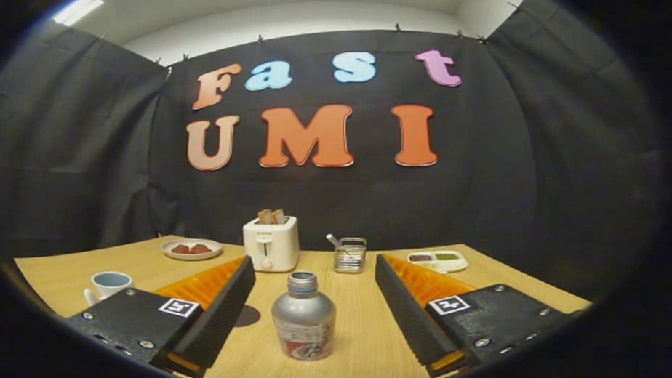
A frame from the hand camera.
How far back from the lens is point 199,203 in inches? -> Around 38.4 in
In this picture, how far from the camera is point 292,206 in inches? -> Around 35.9 in
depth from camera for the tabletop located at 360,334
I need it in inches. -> Around 12.0 in
